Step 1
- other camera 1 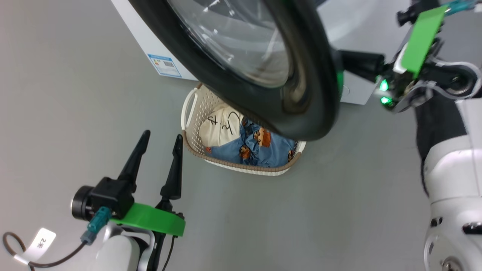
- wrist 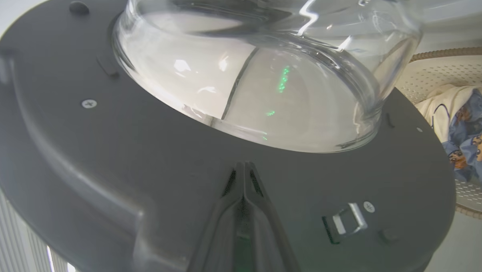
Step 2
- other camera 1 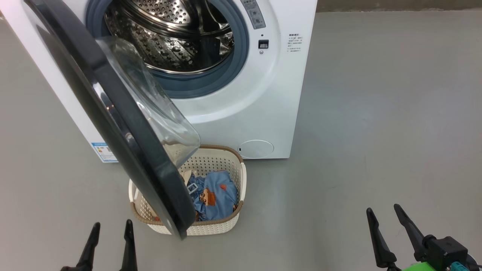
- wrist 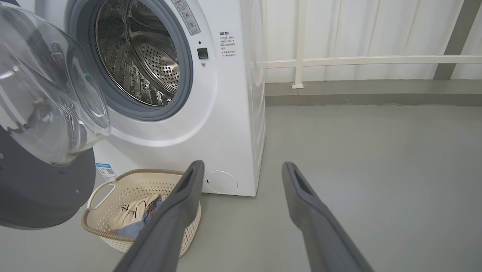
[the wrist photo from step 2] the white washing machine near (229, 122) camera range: 49.5 centimetres.
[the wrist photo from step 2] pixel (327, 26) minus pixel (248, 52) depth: 68.2 centimetres.
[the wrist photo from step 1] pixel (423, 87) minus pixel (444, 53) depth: 6.5 centimetres.
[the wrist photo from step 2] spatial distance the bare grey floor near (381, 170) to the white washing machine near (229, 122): 58.5 centimetres.
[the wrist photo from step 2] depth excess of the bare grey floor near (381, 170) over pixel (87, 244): 13.6 centimetres.
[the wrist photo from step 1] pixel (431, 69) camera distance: 39.2 centimetres.
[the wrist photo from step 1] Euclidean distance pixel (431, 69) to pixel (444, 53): 4.6 centimetres.
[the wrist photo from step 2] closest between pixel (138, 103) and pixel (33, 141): Pixel (33, 141).
